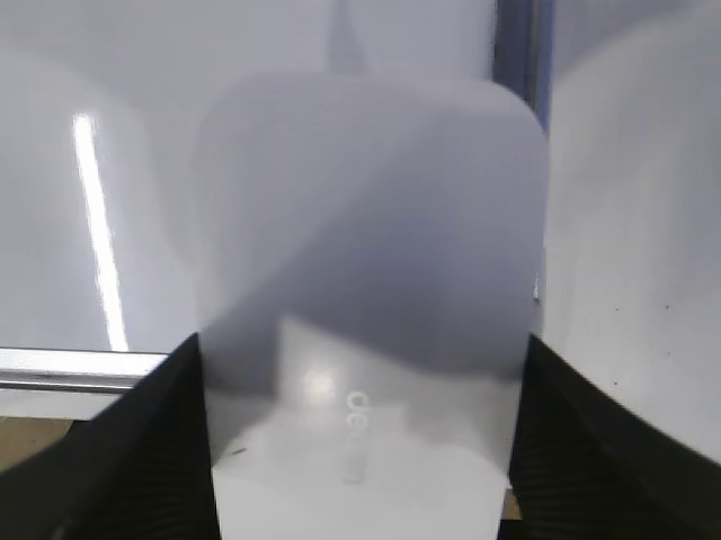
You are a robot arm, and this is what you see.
Question: I'd like to know which is nearer the camera: the eraser at column 366, row 305 or pixel column 700, row 389.
Answer: It looks like the eraser at column 366, row 305 is nearer.

Question: Find the real distance, not the image one, between the eraser at column 366, row 305 and pixel column 700, row 389. I need it in inches.
Answer: I'd say 7.2 inches.

Question: From the camera's point of view, is pixel column 28, row 320 more than 20 inches away? True or false?
Answer: false

Question: Along the viewing direction, how far away is pixel column 688, row 323 in inches?
Answer: Estimated at 8.4 inches.

Question: So how much further back is pixel column 659, row 308 than pixel column 177, row 411, then in inches?
Answer: 4.8 inches farther.

Question: Along the viewing direction, how far away is pixel column 441, row 405 in inches?
Answer: Its depth is about 4.3 inches.

